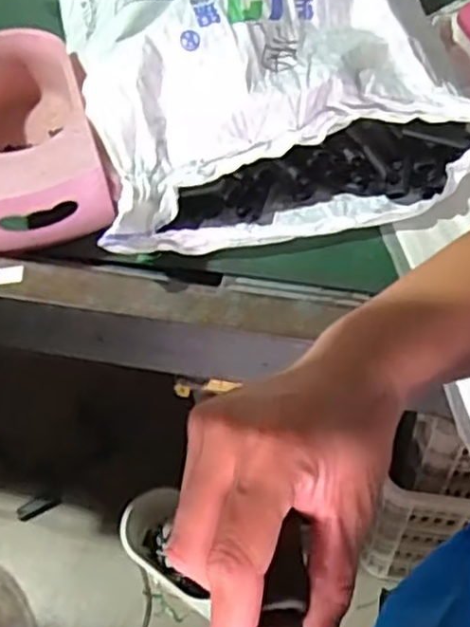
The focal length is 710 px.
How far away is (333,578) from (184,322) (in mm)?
439

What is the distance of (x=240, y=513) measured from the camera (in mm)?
254

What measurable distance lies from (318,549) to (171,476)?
3.890 feet

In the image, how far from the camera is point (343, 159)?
77.6 cm

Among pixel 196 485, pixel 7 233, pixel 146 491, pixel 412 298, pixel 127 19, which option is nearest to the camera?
pixel 196 485

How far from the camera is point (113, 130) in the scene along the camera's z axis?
733 millimetres

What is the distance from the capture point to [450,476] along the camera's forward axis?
3.562ft

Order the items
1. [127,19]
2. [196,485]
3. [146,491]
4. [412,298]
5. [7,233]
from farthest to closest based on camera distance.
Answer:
[146,491] > [127,19] > [7,233] > [412,298] > [196,485]

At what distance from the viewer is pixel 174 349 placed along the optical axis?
72.5 cm

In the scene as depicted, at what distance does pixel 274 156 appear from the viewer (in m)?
0.754

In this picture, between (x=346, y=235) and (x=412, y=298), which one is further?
(x=346, y=235)

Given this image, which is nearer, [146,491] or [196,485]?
[196,485]

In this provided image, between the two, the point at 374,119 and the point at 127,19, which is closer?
the point at 374,119

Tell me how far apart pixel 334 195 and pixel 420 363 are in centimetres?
50.3

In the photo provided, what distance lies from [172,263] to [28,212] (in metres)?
0.153

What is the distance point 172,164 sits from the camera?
74.9 centimetres

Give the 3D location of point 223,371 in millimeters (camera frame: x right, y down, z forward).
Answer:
(-12, 58, 728)

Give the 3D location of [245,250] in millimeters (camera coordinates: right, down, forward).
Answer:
(12, -67, 749)

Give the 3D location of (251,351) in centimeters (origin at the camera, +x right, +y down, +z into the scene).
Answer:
(1.6, 3.6, 70.0)

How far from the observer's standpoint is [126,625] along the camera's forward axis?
1366mm

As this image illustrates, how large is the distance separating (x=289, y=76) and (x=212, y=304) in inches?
10.08

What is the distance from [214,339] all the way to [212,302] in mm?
36

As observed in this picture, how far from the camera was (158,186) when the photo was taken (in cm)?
73.8
